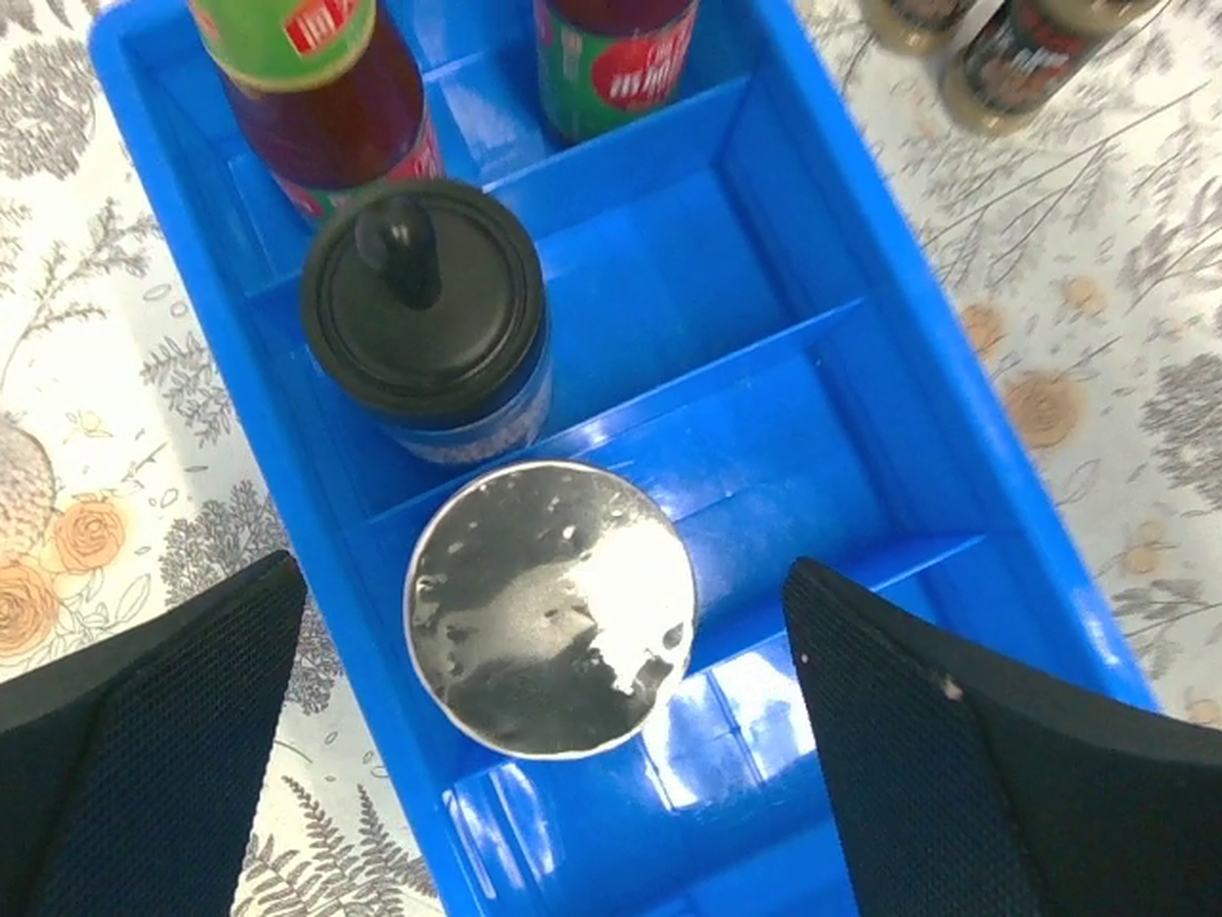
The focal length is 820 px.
In terms of distance to the camera, between the black cap and the blue tray the larger belongs to the blue tray.
Measured across, the silver-lidded jar at (550,574) comes to 5.4 cm.
A straight line from the black cap at (421,285) to the blue tray at (770,383) would be 16.8 cm long.
The breadth of the black cap is about 6.0 cm.
